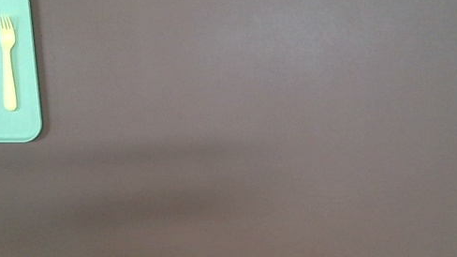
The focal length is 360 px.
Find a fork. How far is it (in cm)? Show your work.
Position in the image: (6, 25)
Opposite edges: (5, 15), (12, 110)
Size in pixels = √((12 - 5)² + (110 - 15)²) = 95 px
Physical size ≈ 15.7 cm
Distance from the camera = focal length · physical size / size in pixels = 360 · 15.7 / 95 = 59.5 cm
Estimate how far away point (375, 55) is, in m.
0.608
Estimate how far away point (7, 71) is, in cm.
61.6
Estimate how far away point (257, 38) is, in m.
0.605
